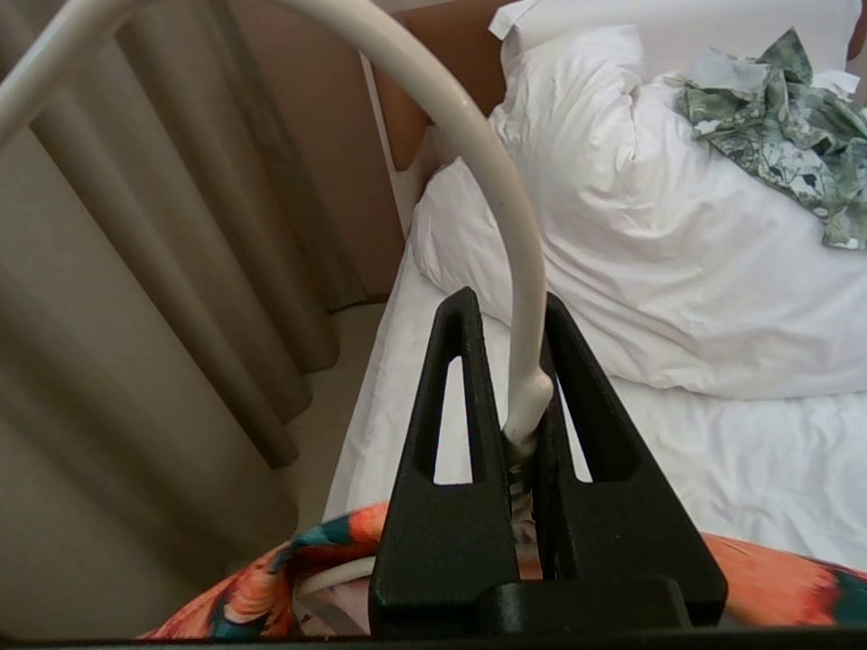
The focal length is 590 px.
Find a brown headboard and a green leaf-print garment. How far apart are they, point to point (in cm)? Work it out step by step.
Brown headboard: at (448, 25), depth ≈ 142.9 cm
Green leaf-print garment: at (781, 125), depth ≈ 86.5 cm
Offset across the image ≈ 66.2 cm
Depth offset = 142.9 − 86.5 = 56.4 cm
Distance = √(offset across the image² + depth offset²) = √(66.2² + 56.4²) = 87.0 cm
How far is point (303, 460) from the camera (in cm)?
193.2
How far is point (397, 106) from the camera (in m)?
1.393
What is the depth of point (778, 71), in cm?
88.4
